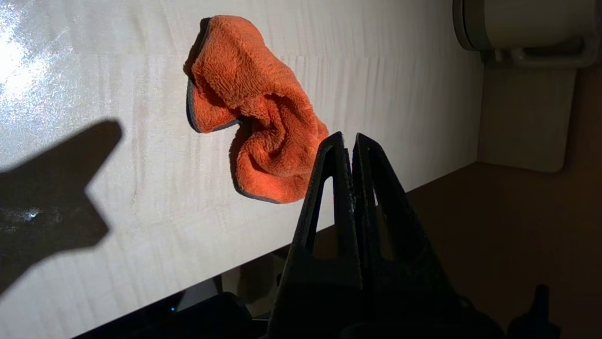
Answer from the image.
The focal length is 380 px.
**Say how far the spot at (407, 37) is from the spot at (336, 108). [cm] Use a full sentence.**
Between the spot at (407, 37) and the spot at (336, 108), the distance is 18.0 cm.

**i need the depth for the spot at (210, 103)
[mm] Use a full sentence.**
The z-distance from the camera to the spot at (210, 103) is 310 mm.

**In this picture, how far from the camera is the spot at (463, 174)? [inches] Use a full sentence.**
From the viewpoint of this photo, the spot at (463, 174) is 30.5 in away.

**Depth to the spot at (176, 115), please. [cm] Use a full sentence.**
The distance between the lens and the spot at (176, 115) is 30.5 cm.

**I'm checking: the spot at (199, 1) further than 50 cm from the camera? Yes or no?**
no

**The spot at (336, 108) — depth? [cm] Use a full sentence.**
The camera sees the spot at (336, 108) at a depth of 44.0 cm.

